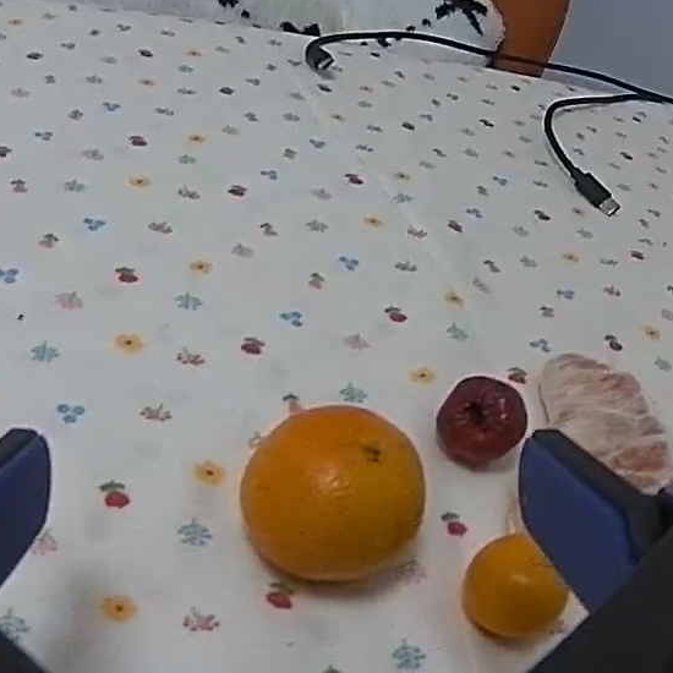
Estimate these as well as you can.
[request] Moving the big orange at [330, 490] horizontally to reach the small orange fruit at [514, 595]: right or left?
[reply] right
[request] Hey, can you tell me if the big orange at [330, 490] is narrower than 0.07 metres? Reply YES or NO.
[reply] YES
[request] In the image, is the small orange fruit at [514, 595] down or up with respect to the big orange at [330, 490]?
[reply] down
